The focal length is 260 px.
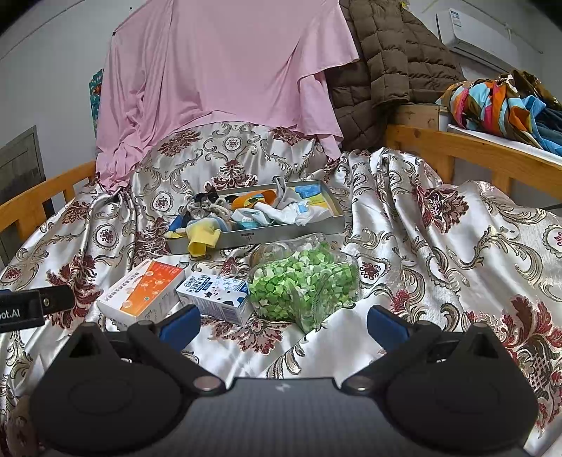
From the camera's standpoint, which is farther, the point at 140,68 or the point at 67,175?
the point at 140,68

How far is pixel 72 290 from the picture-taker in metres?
0.306

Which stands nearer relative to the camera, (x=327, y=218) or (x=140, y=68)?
(x=327, y=218)

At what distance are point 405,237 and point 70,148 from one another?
5.401ft

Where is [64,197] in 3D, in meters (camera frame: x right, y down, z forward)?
(-0.738, -0.158, 0.631)

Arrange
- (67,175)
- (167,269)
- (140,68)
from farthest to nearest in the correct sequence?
(140,68)
(67,175)
(167,269)

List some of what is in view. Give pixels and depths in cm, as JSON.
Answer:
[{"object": "orange-and-white box", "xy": [141, 294], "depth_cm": 30.4}, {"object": "brown quilted coat", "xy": [383, 60], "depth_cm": 62.1}, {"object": "grey metal tray", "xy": [267, 233], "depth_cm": 47.8}, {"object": "blue-and-white carton", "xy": [214, 292], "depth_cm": 34.5}]

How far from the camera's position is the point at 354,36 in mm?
683

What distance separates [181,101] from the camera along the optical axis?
1.017 metres

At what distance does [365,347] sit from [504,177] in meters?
0.434

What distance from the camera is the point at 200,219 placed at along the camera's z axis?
45.8 centimetres

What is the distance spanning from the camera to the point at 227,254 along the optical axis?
466mm

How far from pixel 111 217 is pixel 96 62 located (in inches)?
44.58

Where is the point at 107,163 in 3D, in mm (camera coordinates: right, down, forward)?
(-678, -308, 798)

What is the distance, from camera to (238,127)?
823mm

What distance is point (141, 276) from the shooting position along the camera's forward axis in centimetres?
33.8

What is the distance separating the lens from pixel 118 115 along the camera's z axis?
96.4cm

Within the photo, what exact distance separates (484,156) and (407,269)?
32.6cm
